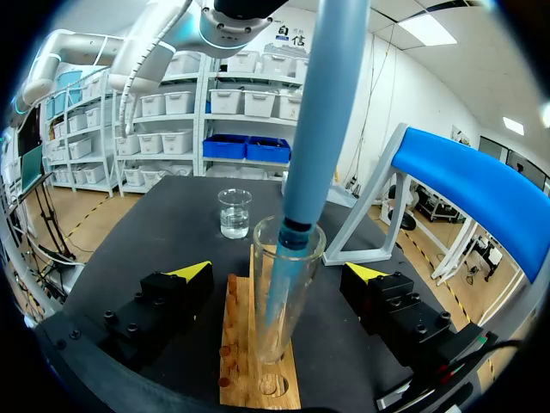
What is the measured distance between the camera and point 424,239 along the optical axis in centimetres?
178.6

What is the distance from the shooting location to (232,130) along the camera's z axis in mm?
2089

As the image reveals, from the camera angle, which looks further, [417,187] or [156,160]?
[417,187]

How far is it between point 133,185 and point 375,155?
3401mm

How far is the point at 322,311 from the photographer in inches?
8.83

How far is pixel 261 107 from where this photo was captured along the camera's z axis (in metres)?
1.447

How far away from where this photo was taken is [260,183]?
0.622 meters

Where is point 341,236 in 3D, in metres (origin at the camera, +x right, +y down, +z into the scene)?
(0.108, 0.060, 0.295)

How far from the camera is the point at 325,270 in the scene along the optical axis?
30.1 cm

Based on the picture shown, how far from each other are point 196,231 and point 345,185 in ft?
8.295

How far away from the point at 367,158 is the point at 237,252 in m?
2.621

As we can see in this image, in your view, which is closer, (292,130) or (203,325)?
(203,325)

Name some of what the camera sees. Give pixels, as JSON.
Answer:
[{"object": "beaker", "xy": [235, 213]}, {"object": "test tube", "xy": [293, 302]}]

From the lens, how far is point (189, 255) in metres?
0.287

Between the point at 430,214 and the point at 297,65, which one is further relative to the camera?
the point at 430,214

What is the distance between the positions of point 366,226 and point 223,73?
1.661 meters

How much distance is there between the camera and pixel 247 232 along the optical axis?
369 mm

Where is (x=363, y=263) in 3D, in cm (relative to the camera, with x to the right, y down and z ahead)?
(16.9, 12.6, 32.2)
